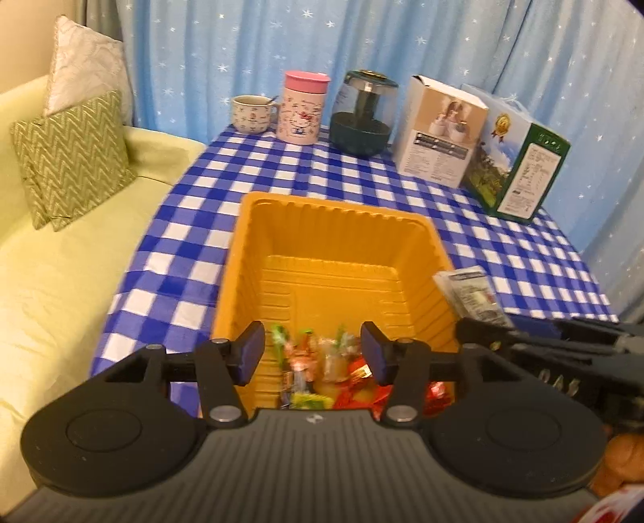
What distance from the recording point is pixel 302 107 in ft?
1.696

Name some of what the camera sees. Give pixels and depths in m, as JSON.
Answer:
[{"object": "orange plastic tray", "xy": [338, 250], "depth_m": 0.336}, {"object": "packet", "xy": [469, 294], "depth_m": 0.187}]

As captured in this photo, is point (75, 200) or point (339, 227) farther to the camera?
point (75, 200)

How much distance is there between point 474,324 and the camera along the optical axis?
0.163 m

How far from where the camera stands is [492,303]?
0.601 ft

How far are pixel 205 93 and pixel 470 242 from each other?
0.944 m

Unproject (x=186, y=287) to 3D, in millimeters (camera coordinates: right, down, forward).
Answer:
(-129, 33, 282)

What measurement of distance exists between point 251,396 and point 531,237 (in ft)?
1.840

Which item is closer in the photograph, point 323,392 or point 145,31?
point 323,392

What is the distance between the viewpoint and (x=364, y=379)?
226 mm

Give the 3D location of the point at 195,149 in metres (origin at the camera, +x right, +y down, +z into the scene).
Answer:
(-0.395, -0.348, 0.904)

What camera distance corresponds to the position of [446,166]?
1.720 ft

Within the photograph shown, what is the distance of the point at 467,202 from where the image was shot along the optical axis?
1.714 feet

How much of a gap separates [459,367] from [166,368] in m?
0.090

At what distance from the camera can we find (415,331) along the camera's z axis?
29.0 centimetres

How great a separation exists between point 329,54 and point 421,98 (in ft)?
1.271

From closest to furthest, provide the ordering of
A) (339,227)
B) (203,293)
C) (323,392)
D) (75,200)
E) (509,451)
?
(509,451) < (323,392) < (203,293) < (339,227) < (75,200)

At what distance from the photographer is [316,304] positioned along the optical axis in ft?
0.979
